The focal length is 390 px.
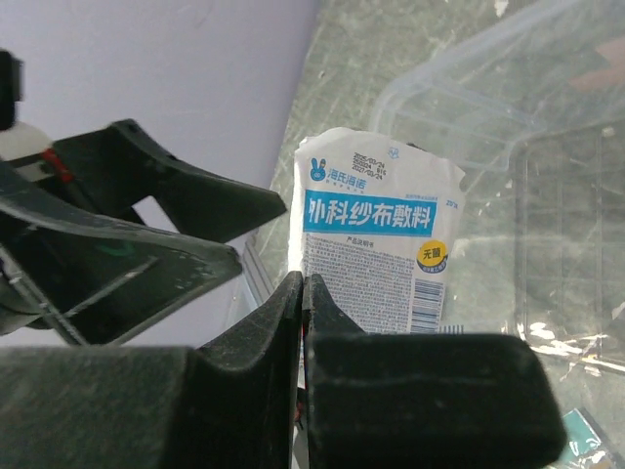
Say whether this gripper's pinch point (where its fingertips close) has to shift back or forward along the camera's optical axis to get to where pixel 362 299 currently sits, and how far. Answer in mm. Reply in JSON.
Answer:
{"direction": "forward", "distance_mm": 21}

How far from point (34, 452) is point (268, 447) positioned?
0.04 meters

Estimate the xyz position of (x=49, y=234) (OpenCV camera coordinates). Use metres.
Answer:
(-0.119, 0.001, 0.166)

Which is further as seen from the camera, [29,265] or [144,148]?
[144,148]

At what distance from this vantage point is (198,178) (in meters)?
0.24

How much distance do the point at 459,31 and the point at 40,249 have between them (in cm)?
33.3

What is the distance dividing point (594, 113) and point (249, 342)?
25.0cm

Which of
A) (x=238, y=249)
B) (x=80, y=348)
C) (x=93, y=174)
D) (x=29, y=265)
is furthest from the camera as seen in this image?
(x=238, y=249)

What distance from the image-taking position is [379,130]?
21.6 centimetres

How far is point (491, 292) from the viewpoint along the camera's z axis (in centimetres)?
28.1

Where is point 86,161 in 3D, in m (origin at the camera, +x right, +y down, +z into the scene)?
(-0.135, -0.041, 0.221)

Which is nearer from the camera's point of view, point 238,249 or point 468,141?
point 468,141

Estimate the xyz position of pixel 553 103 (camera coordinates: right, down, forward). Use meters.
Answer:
(0.153, -0.084, 0.249)

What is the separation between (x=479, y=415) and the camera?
2.9 cm

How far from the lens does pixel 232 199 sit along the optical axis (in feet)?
0.78

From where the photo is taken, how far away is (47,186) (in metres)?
0.20

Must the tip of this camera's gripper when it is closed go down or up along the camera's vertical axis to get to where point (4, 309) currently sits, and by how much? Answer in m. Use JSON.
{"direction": "down", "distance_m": 0.027}

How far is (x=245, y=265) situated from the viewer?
74.5cm

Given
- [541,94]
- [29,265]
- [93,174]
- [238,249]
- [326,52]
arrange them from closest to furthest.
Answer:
[29,265], [93,174], [541,94], [326,52], [238,249]

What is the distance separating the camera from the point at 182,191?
0.24 meters

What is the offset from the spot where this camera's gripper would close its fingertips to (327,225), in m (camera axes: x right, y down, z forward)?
(0.006, -0.019, 0.006)

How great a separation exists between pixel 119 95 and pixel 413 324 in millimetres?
520

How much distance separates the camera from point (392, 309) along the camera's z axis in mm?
176

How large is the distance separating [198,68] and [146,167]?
365 millimetres

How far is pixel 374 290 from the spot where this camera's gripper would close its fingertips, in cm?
3.6

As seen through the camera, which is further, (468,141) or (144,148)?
(468,141)

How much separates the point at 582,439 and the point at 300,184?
0.22m
